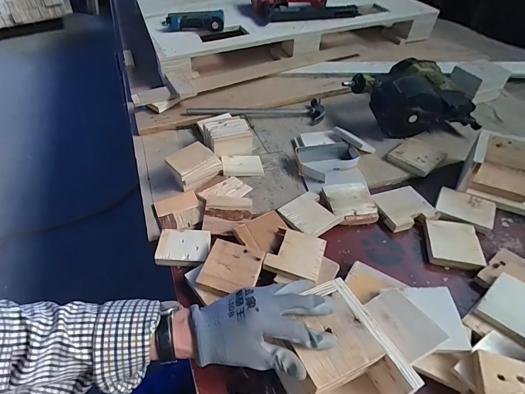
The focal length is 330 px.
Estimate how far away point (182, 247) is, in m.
0.58
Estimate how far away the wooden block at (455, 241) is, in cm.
56.2
